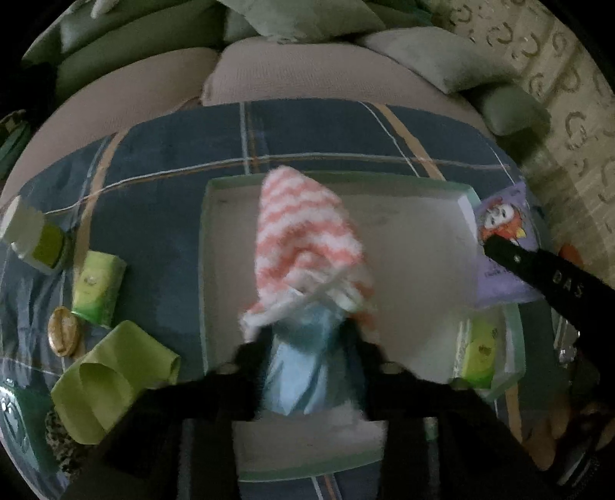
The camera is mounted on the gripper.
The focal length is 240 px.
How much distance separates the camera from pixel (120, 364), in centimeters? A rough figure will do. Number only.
12
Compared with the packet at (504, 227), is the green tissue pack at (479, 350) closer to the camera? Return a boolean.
false
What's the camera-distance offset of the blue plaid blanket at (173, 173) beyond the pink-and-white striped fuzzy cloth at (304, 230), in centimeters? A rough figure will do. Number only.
7
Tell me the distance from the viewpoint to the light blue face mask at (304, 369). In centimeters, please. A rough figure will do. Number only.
12
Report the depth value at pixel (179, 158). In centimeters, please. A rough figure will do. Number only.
22
